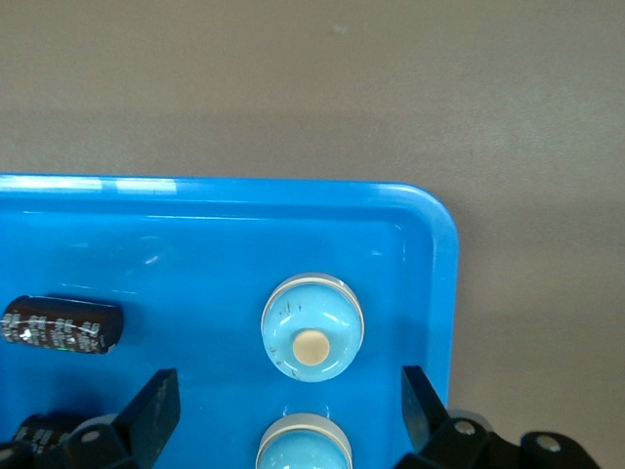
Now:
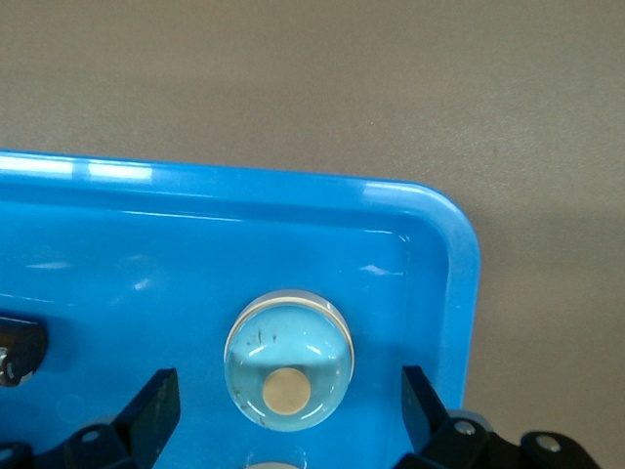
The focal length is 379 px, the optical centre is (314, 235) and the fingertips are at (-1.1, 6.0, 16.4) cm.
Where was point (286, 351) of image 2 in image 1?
[309, 318]
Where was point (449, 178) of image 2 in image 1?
[435, 176]
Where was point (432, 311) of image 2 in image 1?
[422, 284]
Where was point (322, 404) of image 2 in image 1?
[338, 360]
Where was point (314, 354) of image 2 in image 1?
[331, 320]
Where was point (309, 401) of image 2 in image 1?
[328, 354]
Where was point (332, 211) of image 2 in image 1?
[340, 208]
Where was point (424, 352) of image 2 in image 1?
[418, 321]
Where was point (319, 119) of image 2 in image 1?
[327, 135]
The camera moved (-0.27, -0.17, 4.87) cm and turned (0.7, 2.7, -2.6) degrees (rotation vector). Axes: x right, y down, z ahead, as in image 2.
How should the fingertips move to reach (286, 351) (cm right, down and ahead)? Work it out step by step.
Same point in image 1: (309, 318)
Lens distortion: small
With the camera's turn undone = (309, 318) rotated by (-0.7, -2.7, 2.6) degrees = (287, 322)
Parallax in y = 322 - 351 = -29 px
Pixels from centre = 322 - 235 = 87 px
Depth = (focal length * move down - pixels from centre * move ahead) / parallax = (379 * (-0.17) - 87 * 4.87) / (-29) = (-64.43 - 423.69) / (-29) = -488.12 / (-29) = 16.8 cm
Right of the camera = (x - centre x) * depth / focal length = (286 - 314) * 16.8 / 379 = -1.2 cm
Down from the camera = (y - centre y) * depth / focal length = (351 - 235) * 16.8 / 379 = 5.1 cm
Offset = (right, down, depth) - fingertips = (-1.2, 5.1, 16.8) - (-1.1, 6.0, 16.4) = (-0.1, -0.9, 0.4) cm
Between the fingers? maybe
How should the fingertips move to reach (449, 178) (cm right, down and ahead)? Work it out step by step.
Same point in image 1: (435, 176)
Lens distortion: small
With the camera's turn undone = (435, 176) rotated by (-0.7, -2.7, 2.6) degrees = (418, 187)
Parallax in x = 418 - 449 = -31 px
Pixels from centre = 418 - 314 = 104 px
Depth = (focal length * move right - pixels from centre * move ahead) / parallax = (379 * (-0.27) - 104 * 4.87) / (-31) = (-102.33 - 506.48) / (-31) = -608.81 / (-31) = 19.6 cm
Right of the camera = (x - centre x) * depth / focal length = (449 - 314) * 19.6 / 379 = 7.0 cm
Down from the camera = (y - centre y) * depth / focal length = (178 - 235) * 19.6 / 379 = -2.9 cm
Offset = (right, down, depth) - fingertips = (7.0, -2.9, 19.6) - (-1.1, 6.0, 16.4) = (8.1, -8.9, 3.2) cm
Between the fingers? no
